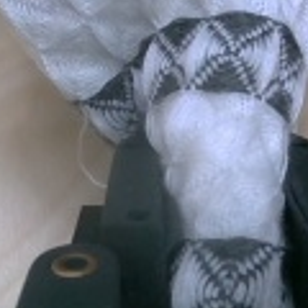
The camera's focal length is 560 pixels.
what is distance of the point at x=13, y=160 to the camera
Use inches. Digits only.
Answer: 5.8
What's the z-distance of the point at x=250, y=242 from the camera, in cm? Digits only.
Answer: 7.1
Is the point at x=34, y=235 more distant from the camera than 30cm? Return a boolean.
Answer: false
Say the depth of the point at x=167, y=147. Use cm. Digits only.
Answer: 7.7
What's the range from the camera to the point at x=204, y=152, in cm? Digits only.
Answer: 7.3
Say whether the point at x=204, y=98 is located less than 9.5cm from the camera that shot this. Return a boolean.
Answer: true
